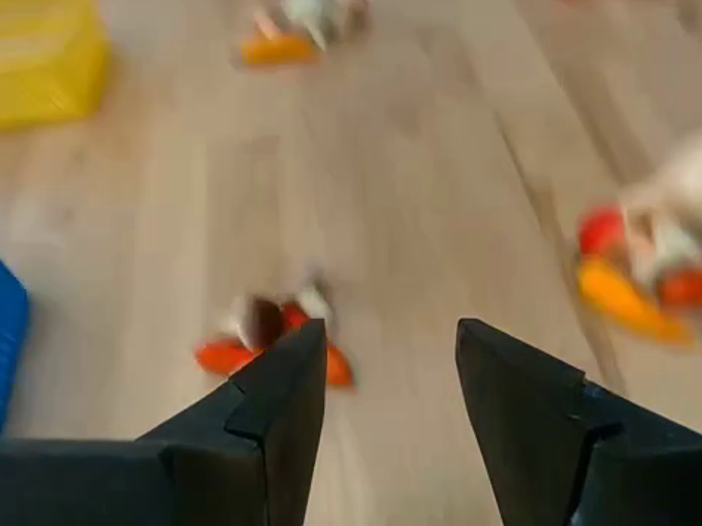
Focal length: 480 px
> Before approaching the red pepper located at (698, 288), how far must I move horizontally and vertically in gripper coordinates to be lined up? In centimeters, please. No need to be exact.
15 cm to the right, then 3 cm down
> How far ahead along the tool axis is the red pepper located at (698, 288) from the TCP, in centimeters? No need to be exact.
10 cm
